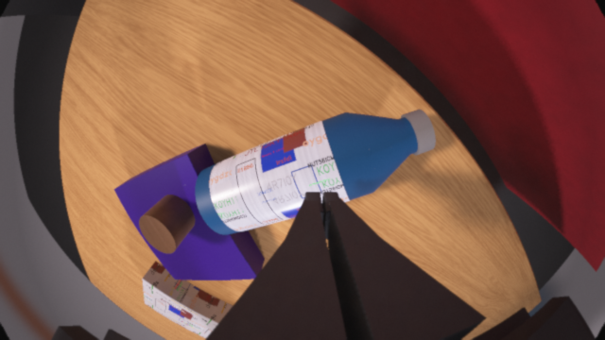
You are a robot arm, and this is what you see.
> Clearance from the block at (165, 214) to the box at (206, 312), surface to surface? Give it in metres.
Approximately 0.044 metres.
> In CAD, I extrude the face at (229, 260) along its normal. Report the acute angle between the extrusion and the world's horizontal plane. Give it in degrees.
Approximately 90 degrees.
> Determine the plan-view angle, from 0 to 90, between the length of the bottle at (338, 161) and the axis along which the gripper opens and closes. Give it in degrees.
Approximately 23 degrees.
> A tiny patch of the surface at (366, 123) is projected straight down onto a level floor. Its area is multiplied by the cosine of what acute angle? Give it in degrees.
Approximately 62 degrees.
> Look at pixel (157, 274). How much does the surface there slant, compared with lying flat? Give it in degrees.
Approximately 90 degrees.
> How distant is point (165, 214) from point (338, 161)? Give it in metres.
Approximately 0.139 metres.
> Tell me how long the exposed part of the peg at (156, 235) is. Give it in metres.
Approximately 0.036 metres.
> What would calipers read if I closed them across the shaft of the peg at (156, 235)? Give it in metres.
Approximately 0.041 metres.
